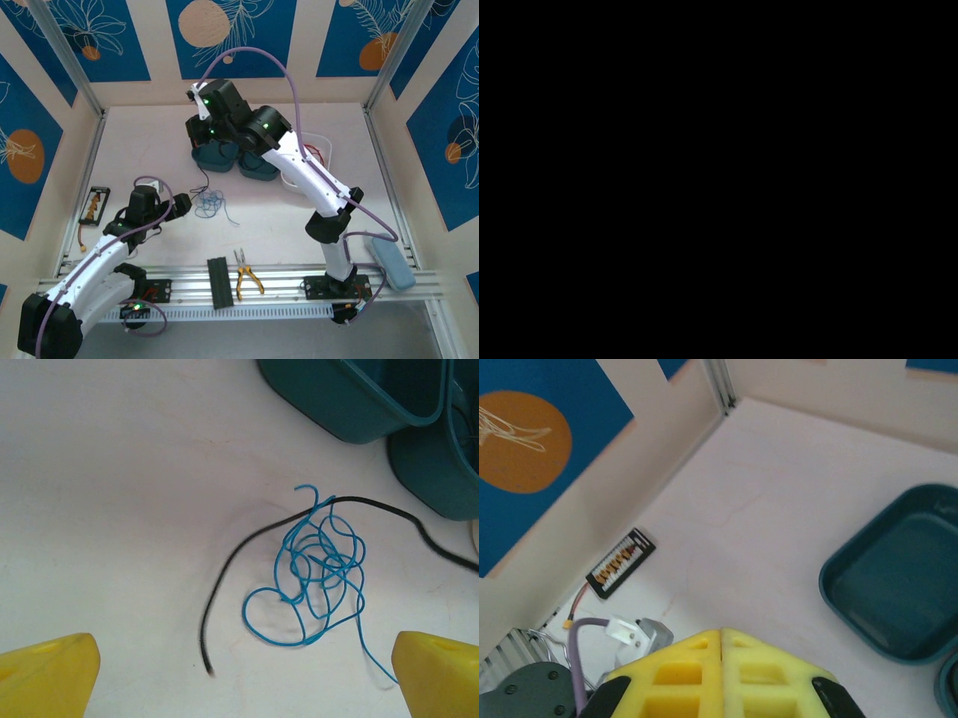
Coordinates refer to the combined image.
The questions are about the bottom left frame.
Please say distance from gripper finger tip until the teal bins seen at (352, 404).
~20.1 cm
